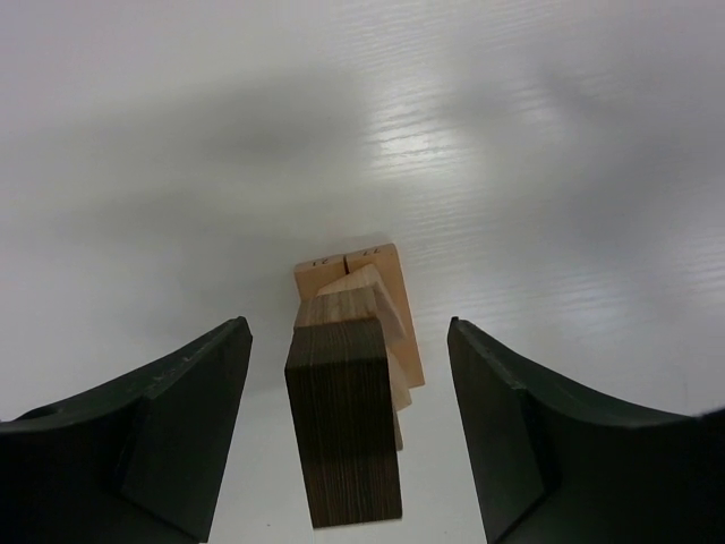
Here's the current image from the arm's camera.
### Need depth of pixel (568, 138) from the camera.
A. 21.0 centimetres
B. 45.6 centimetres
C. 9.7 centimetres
A. 21.0 centimetres

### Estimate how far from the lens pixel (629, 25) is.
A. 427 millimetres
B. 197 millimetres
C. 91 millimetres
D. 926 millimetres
B. 197 millimetres

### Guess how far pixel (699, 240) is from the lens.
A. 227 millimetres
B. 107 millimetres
A. 227 millimetres

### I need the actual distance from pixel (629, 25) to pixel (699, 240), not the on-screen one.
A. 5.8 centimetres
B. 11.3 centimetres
B. 11.3 centimetres

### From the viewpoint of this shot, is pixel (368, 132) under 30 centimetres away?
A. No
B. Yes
B. Yes

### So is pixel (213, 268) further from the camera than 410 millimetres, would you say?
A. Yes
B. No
B. No

